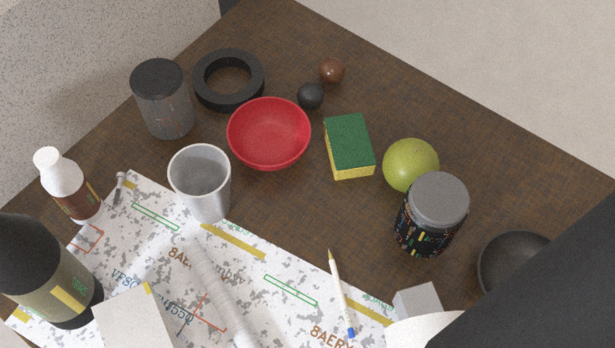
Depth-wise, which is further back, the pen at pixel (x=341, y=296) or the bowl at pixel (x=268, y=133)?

The bowl

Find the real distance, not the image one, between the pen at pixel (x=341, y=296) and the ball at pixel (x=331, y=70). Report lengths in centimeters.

35.3 centimeters

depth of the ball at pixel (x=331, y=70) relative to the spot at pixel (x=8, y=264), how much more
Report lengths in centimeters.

33.8 centimeters

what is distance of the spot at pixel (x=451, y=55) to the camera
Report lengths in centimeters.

198.3 centimeters

